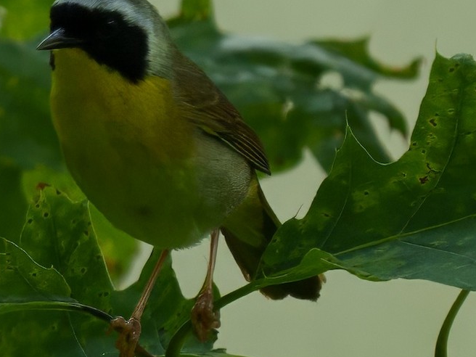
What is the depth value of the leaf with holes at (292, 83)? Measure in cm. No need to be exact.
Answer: 41 cm.
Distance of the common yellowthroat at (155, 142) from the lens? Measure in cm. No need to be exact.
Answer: 32 cm.
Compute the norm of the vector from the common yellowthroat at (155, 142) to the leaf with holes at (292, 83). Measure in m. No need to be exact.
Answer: 0.10 m.
